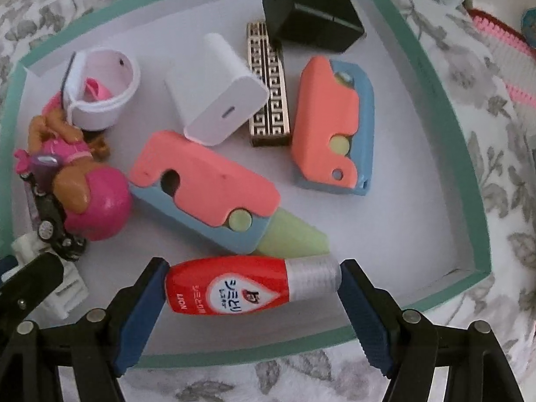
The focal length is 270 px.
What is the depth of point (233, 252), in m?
0.117
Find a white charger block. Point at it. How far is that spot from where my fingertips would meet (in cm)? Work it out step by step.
Where the fingertips would meet: at (253, 263), depth ≈ 12.9 cm
White charger block: at (215, 96), depth ≈ 11.0 cm
Forward = object depth − fingertip depth = 11.0 − 12.9 = -1.9 cm
Right of the fingertips ≈ -1.6 cm
Down from the fingertips ≈ -7.6 cm
Distance = √(forward² + right² + down²) = √((-1.9)² + (-1.6)² + (-7.6)²) = 8.0 cm
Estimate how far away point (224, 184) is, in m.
0.121
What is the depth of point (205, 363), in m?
0.101
